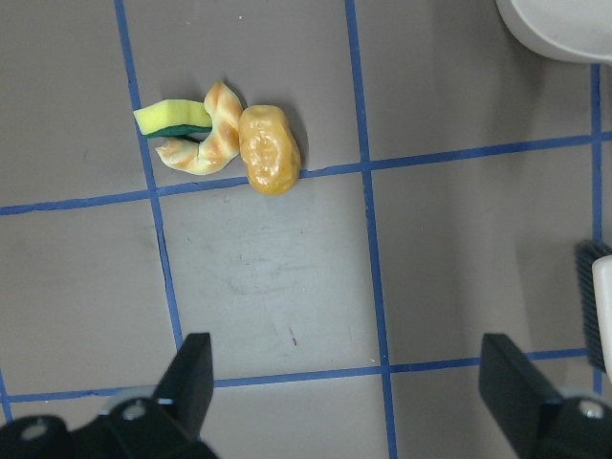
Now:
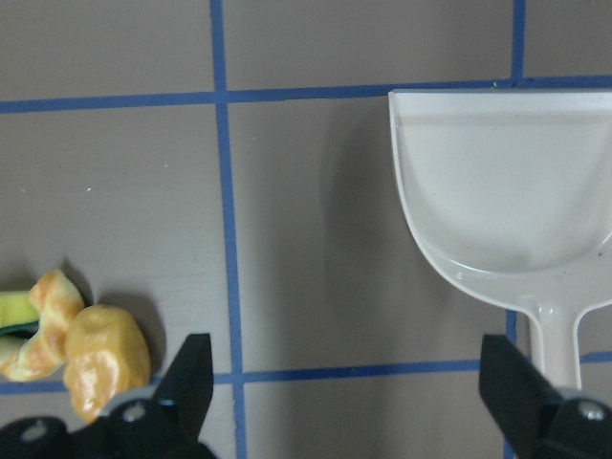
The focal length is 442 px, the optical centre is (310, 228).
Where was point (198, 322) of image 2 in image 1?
[333, 121]
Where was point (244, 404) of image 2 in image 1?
[372, 187]
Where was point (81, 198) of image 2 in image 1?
[234, 25]
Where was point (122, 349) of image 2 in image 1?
[282, 134]
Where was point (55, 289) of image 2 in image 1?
[224, 93]
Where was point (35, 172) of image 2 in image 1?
[197, 7]
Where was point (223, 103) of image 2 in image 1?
out of view
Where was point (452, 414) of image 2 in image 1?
[547, 186]
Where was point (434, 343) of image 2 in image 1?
[530, 126]
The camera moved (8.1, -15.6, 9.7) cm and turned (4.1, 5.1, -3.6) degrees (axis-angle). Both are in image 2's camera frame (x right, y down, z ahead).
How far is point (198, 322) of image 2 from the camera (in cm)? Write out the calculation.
Same point in image 1: (333, 121)
Lens distortion: small
Without the rotation = (333, 121) rotated by (-4.1, -5.1, 3.6) degrees = (299, 154)
Disparity in y = 154 - 322 = -168 px
Pixels from centre = 154 - 228 = -74 px
Depth = (focal length · move down - pixels from centre · move ahead) / disparity = (442 · (-15.6) - (-74) · 9.7) / (-168) = (-6895.2 - (-717.8)) / (-168) = -6177.4 / (-168) = 36.8 cm
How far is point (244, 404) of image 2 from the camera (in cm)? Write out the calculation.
Same point in image 1: (372, 187)
Lens distortion: small
Without the rotation = (372, 187) rotated by (-4.1, -5.1, 3.6) degrees = (334, 222)
Disparity in y = 222 - 404 = -182 px
Pixels from centre = 222 - 228 = -6 px
Depth = (focal length · move down - pixels from centre · move ahead) / disparity = (442 · (-15.6) - (-6) · 9.7) / (-182) = (-6895.2 - (-58.2)) / (-182) = -6837 / (-182) = 37.6 cm
